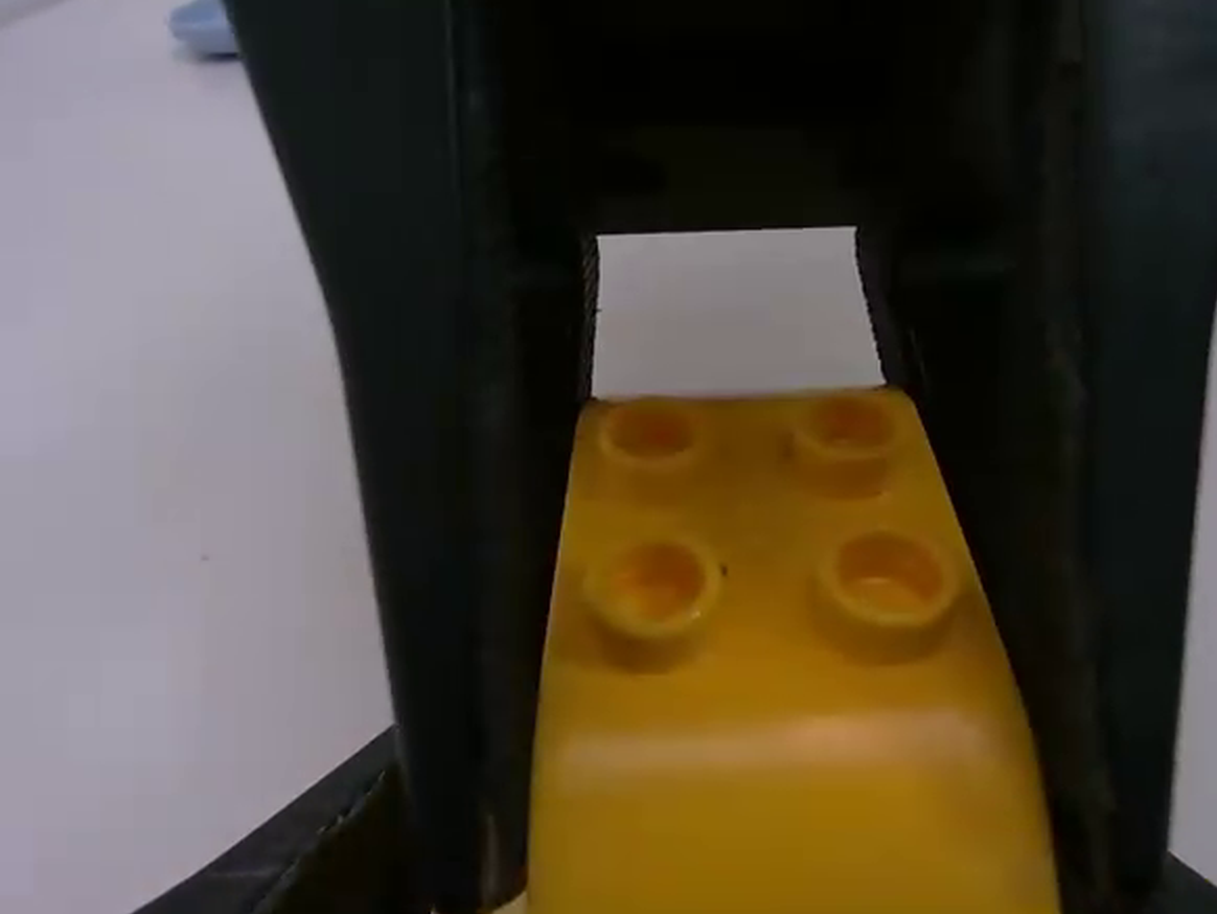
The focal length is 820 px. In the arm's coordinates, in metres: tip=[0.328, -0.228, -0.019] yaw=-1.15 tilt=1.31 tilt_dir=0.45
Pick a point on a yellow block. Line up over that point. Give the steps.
Yellow block: at (785, 735)
Spot straight below the gripper: (691, 764)
Offset right in the picture ≈ 0.011 m
Offset up in the picture ≈ -0.021 m, ignoring height (the point only appears above the landing spot because of the viewpoint)
Picture right, in the arm's axes = (cos(yaw), sin(yaw)) = (cos(-1.15), sin(-1.15)) = (0.408, -0.913)
Picture up, in the arm's axes = (-sin(yaw), cos(yaw)) = (0.913, 0.408)
Move = offset right · picture right + offset up · picture up = 0.011 · (0.408, -0.913) + (-0.021) · (0.913, 0.408) = (-0.015, -0.019) m
Goal = tip + move = (0.328, -0.228) + (-0.015, -0.019) = (0.313, -0.247) m
Distance to move = √((-0.015)² + (-0.019)²) = 0.024 m
Lined up to begin with (within 0.02 m)? 0.024 ≥ 0.02, so no
